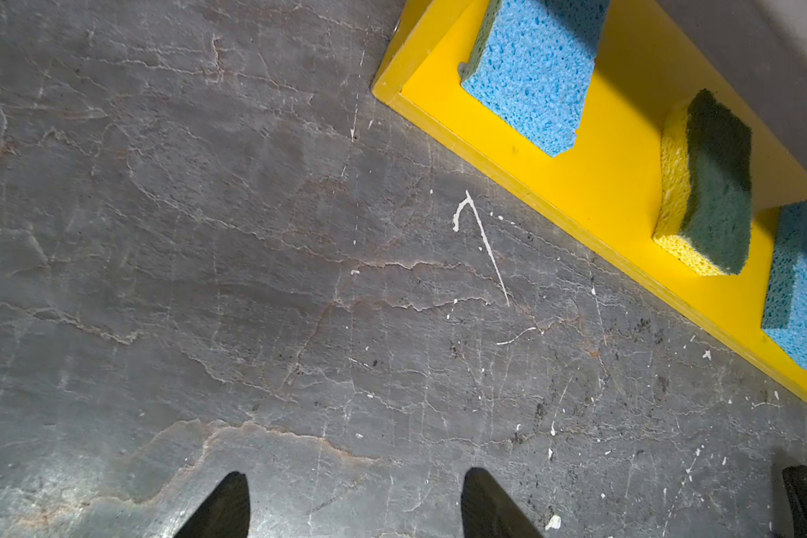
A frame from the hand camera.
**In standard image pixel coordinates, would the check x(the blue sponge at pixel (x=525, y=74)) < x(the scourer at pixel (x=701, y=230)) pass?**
yes

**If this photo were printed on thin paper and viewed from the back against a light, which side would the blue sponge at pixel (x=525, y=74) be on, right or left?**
left

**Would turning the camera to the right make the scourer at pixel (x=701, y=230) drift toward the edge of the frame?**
no

